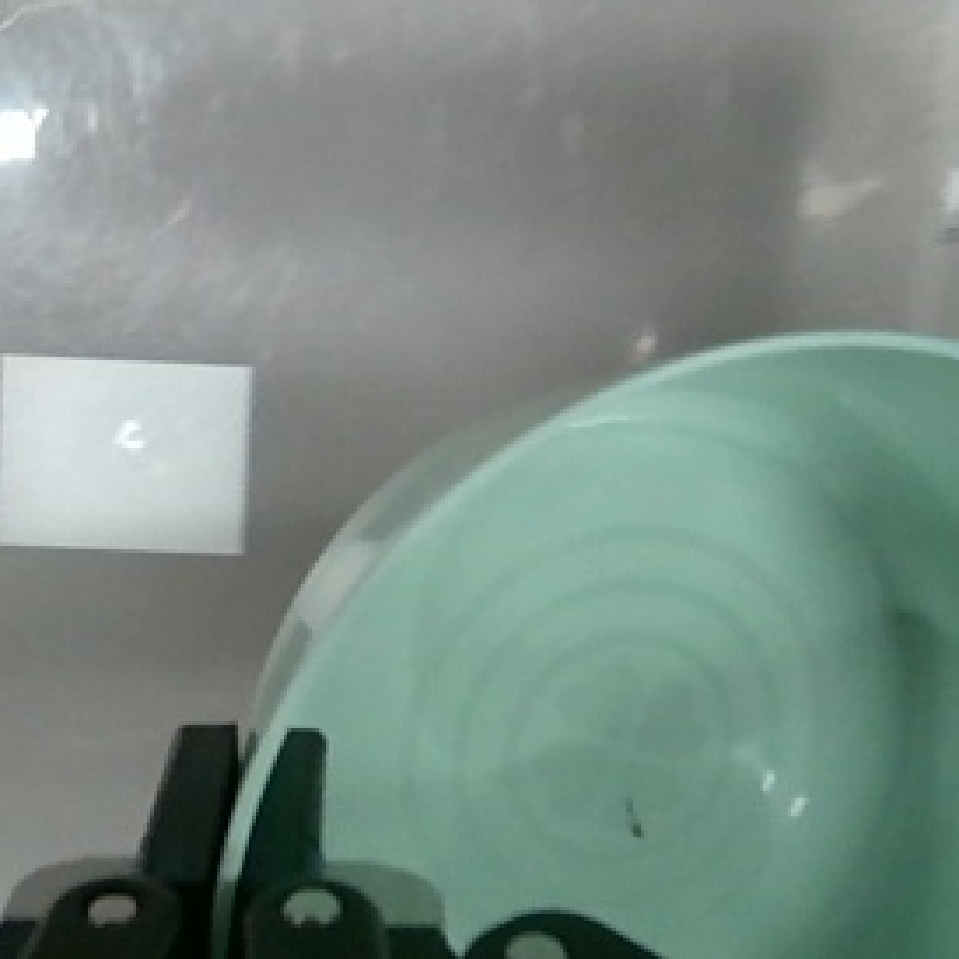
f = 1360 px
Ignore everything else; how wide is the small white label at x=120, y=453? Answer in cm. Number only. 4
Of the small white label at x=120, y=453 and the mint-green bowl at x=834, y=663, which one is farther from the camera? small white label
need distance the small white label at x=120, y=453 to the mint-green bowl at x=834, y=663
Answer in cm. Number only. 12
